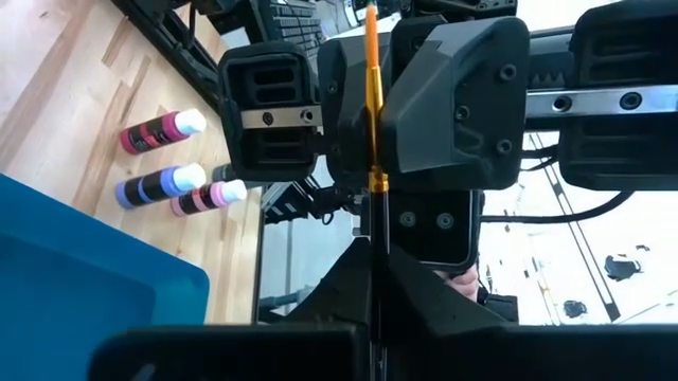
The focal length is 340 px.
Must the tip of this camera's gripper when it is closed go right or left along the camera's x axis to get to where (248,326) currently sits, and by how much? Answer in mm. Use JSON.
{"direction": "left", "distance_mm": 20}

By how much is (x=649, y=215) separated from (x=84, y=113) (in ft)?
14.071

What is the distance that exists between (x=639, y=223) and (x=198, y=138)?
4.101 metres

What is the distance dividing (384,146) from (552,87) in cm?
10.2

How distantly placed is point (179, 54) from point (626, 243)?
13.543ft

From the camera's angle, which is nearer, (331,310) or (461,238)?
(331,310)

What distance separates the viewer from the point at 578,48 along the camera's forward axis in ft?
0.407

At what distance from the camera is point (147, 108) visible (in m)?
0.457

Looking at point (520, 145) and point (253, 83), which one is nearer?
point (520, 145)

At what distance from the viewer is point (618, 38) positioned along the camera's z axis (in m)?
0.121

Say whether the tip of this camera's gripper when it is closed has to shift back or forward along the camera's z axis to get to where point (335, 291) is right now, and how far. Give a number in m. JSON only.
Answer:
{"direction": "back", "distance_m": 0.039}

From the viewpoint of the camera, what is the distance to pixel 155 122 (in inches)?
15.51

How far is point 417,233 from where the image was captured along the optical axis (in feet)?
0.564

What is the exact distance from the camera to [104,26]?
16.34 inches

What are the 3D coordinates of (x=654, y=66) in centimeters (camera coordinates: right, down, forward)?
(11.0, -4.5, 12.0)

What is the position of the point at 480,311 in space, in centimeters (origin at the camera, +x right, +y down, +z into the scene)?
(2.6, 2.2, 6.3)

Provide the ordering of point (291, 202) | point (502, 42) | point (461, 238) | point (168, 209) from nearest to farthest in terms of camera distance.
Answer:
point (502, 42) < point (461, 238) < point (168, 209) < point (291, 202)

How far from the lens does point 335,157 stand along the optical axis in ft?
0.469

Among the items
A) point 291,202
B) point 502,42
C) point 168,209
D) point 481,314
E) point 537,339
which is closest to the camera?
point 537,339

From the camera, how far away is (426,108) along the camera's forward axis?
7.7 cm

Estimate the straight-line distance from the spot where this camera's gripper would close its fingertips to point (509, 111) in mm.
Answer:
67

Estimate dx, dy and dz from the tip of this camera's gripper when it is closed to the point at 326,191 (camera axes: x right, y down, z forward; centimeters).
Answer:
(-5.2, -2.7, 83.4)

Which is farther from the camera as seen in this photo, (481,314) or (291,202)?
(291,202)

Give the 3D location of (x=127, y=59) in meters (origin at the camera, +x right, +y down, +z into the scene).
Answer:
(-0.278, -0.174, 0.441)

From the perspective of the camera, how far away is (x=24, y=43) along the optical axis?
0.324 metres

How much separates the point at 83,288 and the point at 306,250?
246.1 centimetres

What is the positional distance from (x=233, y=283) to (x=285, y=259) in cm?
191.5
